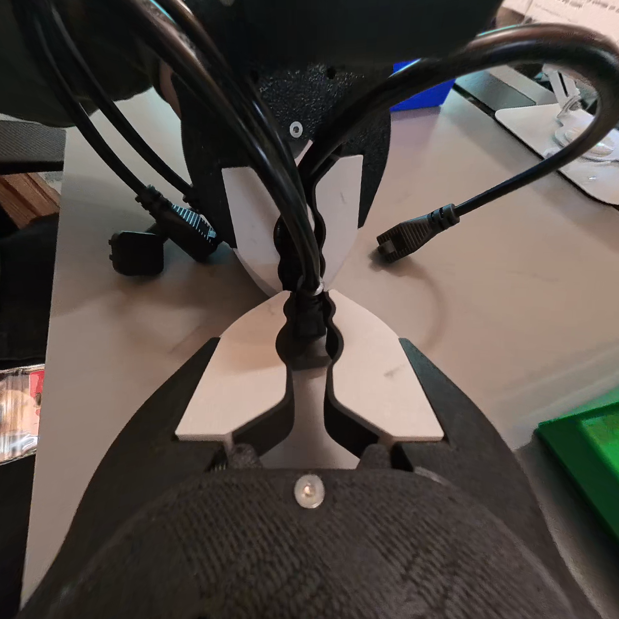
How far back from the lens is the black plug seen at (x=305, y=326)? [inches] 6.2 inches
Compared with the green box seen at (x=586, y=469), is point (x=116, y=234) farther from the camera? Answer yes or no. Yes
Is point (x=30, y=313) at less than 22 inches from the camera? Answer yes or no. Yes
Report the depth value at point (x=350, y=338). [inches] 3.7 inches
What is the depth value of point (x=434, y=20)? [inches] 1.6 inches
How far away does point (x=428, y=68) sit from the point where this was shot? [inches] 3.0 inches
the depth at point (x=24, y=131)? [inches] 13.1 inches
